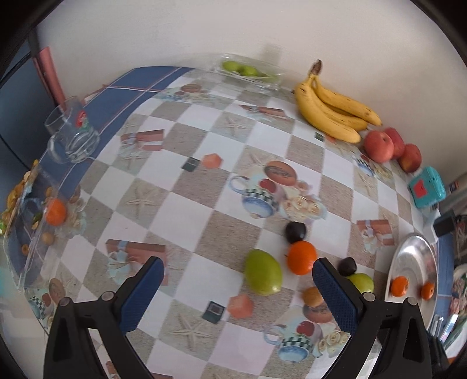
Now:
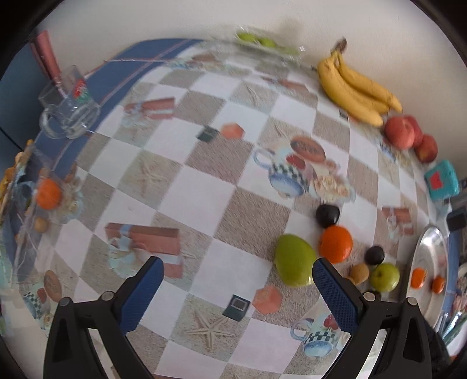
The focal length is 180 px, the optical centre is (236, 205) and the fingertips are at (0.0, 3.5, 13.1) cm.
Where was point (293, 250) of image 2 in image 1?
[261, 263]
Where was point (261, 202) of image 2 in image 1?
[235, 222]
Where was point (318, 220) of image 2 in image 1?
[286, 237]
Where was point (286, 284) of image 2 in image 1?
[257, 293]
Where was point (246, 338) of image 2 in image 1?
[223, 340]
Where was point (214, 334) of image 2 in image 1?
[195, 335]
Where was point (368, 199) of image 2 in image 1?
[340, 214]
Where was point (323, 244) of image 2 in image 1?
[289, 257]
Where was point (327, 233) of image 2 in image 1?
[293, 248]
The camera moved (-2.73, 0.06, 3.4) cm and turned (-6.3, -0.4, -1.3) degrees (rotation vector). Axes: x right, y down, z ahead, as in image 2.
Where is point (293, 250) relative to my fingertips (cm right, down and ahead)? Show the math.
Same point in image 1: (261, 263)
Lens distortion: too large to triangulate
Depth: about 14.9 cm
Right of the camera: about 5.0 cm
Down from the camera: about 3.9 cm
From the fingertips = (right, down, depth) - fingertips = (5.0, 3.9, 14.9) - (0.0, 3.5, 13.1) = (5.0, 0.4, 1.8) cm
Would the fingertips close on that exact spot? no
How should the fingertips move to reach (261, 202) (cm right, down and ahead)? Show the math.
Same point in image 1: (235, 222)
Lens distortion: small
With the camera's turn undone = (235, 222) rotated by (6.3, 0.4, 1.3) degrees = (236, 202)
Disparity in x = 236 - 261 = -25 px
Pixels from centre = 236 - 236 = 0 px
Depth = (focal length * move right - pixels from centre * move ahead) / disparity = (180 * (-2.73) - 0 * 3.4) / (-25) = (-491.4 - 0) / (-25) = -491.4 / (-25) = 19.7 cm
Right of the camera = (x - centre x) * depth / focal length = (261 - 236) * 19.7 / 180 = 2.7 cm
Down from the camera = (y - centre y) * depth / focal length = (202 - 205) * 19.7 / 180 = -0.3 cm
From the fingertips = (right, down, depth) - fingertips = (2.7, -0.3, 19.7) - (0.0, 3.5, 13.1) = (2.7, -3.8, 6.6) cm
Would the fingertips close on that exact spot? no
